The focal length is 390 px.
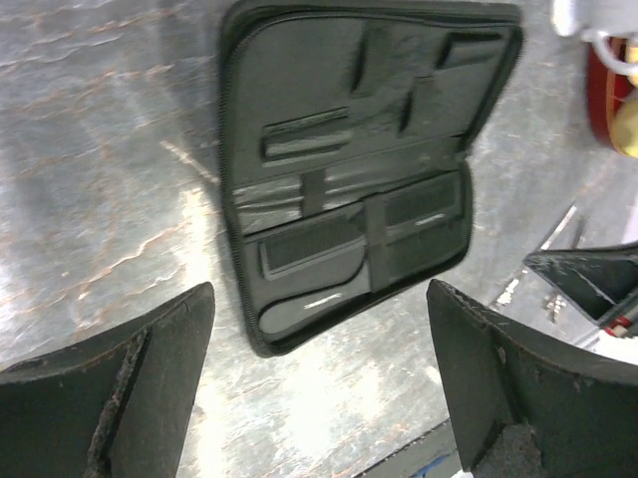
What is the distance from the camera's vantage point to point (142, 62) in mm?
179

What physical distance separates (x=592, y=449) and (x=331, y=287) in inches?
8.71

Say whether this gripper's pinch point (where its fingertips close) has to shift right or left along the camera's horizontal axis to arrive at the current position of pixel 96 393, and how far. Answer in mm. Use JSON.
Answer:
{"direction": "left", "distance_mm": 41}

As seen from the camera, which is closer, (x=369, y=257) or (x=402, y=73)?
(x=402, y=73)

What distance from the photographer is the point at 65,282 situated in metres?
0.188

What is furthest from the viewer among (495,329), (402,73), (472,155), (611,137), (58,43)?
(611,137)

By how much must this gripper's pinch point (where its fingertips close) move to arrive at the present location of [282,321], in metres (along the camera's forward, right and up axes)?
(0.110, -0.026, -0.035)

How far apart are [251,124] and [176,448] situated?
0.148 meters

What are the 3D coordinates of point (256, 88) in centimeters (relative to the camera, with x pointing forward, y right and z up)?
(18.7, -3.3, 7.3)

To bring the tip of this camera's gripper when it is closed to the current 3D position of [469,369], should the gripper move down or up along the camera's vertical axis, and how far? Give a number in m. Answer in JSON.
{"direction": "down", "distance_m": 0.017}

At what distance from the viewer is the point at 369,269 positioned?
294 millimetres

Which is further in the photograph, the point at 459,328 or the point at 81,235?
the point at 81,235

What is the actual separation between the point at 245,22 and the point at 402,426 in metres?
0.410

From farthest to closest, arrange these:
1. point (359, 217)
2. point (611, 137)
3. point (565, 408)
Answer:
point (611, 137)
point (359, 217)
point (565, 408)

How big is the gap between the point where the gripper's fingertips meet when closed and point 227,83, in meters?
0.103

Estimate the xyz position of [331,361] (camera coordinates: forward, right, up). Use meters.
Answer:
(0.321, 0.006, -0.100)

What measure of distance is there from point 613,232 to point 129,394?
0.759 m

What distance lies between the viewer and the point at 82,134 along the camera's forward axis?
0.174 m

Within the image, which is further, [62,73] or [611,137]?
[611,137]

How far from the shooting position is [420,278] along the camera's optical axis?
33.2cm

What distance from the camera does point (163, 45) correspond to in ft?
0.597

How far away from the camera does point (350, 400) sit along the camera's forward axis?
0.352 meters

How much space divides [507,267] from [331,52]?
35.5cm

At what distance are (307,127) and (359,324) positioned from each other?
0.176 m

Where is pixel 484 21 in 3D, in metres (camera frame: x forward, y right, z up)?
(0.242, 0.100, 0.137)

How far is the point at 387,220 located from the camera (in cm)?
29.3

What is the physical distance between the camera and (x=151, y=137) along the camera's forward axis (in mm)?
191
